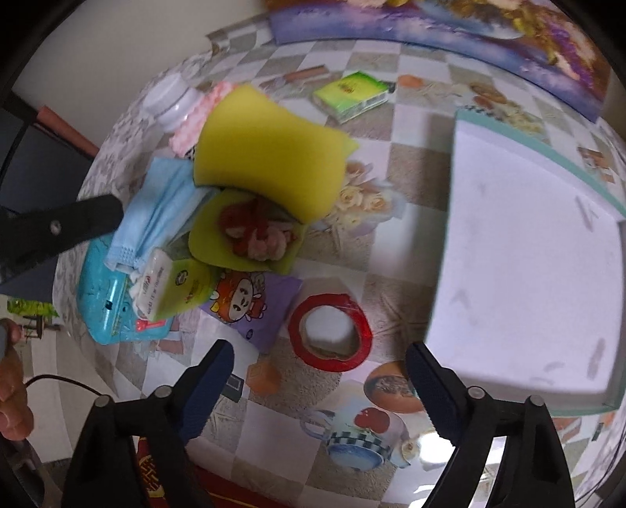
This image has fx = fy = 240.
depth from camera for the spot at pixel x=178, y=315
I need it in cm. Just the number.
20.3
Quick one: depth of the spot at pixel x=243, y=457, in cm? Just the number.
16.3
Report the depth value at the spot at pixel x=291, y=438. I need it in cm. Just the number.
16.0
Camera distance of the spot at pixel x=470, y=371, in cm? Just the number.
13.9
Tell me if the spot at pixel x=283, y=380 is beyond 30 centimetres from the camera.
Nope.
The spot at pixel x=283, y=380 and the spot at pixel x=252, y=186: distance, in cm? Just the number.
14.1
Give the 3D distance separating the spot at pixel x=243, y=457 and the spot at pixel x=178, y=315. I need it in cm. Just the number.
14.8
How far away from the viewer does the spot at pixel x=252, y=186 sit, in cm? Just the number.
13.3
